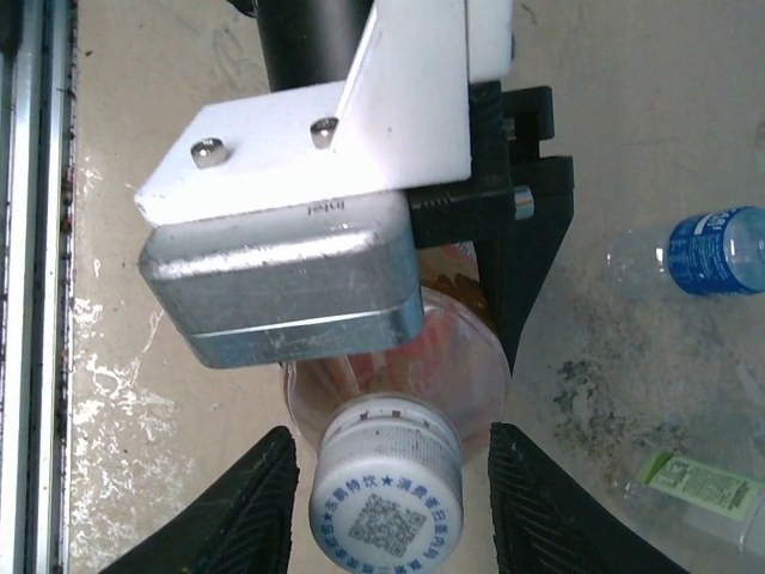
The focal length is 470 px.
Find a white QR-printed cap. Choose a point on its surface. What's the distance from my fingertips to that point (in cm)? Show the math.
Where the fingertips would meet: at (389, 444), depth ≈ 9.6 cm
White QR-printed cap: at (386, 496), depth ≈ 8.6 cm
Ahead = object depth - fingertip depth = 8.6 - 9.6 = -1.0 cm
Right of the fingertips ≈ -0.1 cm
Down from the fingertips ≈ 0.7 cm
Distance = √(ahead² + right² + down²) = √((-1.0)² + (-0.1)² + 0.7²) = 1.2 cm
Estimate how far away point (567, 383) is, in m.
0.408
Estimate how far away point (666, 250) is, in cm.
36.0
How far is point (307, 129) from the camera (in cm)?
7.9
